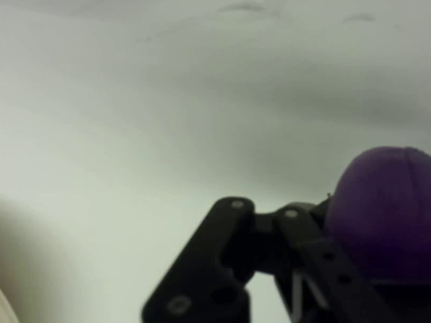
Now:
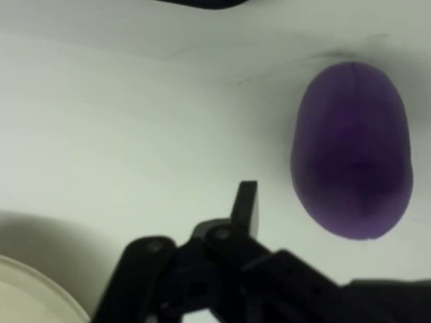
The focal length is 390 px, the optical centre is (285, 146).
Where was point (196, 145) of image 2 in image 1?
[109, 102]
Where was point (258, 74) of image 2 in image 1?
[168, 28]
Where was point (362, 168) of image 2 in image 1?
moved
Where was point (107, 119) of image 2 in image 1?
[15, 79]
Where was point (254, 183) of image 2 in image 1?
on the gripper
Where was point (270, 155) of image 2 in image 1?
[185, 110]
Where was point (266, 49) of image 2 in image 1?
[173, 3]
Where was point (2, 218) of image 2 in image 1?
out of view
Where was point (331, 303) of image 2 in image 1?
on the gripper
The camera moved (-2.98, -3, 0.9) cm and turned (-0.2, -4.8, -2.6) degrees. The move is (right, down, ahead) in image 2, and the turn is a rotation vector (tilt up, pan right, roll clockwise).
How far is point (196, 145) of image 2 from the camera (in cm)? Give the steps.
In image 1: (109, 102)
Lens distortion: small
Without the rotation = (109, 102) rotated by (0.2, 4.8, 2.6) degrees = (149, 95)
Shift in y = 95 - 145 = -50 px
Pixels from centre = 95 - 146 = -51 px
Depth = (focal length × move down - pixels from centre × move ahead) / shift = (390 × (-3) - (-51) × 0.9) / (-50) = (-1170 - (-45.9)) / (-50) = -1124.1 / (-50) = 22.5 cm
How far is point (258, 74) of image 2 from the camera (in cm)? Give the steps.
In image 1: (168, 28)
Lens distortion: small
Without the rotation = (168, 28) rotated by (0.2, 4.8, 2.6) degrees = (208, 25)
Shift in x = 208 - 258 = -50 px
Pixels from centre = 208 - 285 = -77 px
Depth = (focal length × move right - pixels from centre × move ahead) / shift = (390 × (-2.98) - (-77) × 0.9) / (-50) = (-1162.2 - (-69.3)) / (-50) = -1092.9 / (-50) = 21.9 cm
